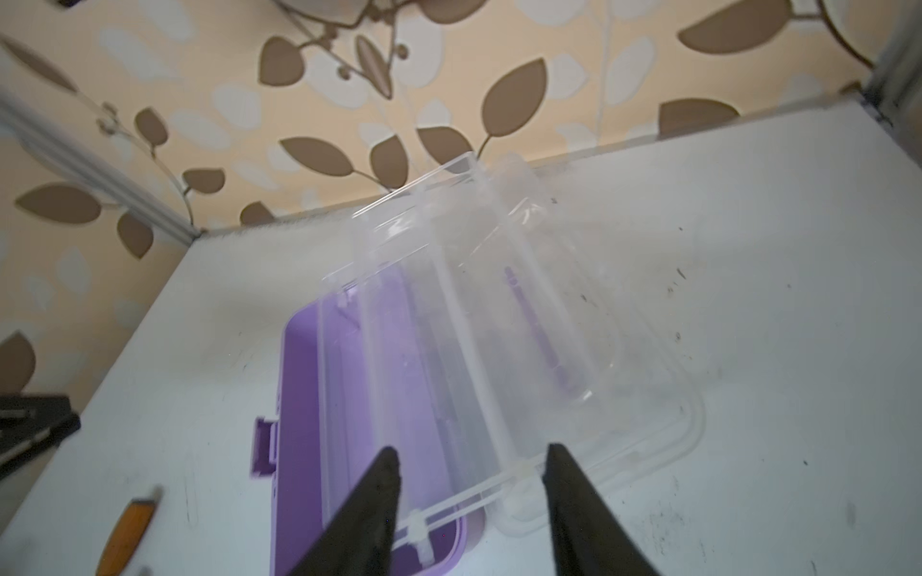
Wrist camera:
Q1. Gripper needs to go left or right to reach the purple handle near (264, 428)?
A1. Left

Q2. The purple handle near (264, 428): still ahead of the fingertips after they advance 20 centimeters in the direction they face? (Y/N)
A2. N

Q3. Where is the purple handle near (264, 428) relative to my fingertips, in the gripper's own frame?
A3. 19.1 centimeters left, then 16.3 centimeters down, then 15.0 centimeters forward

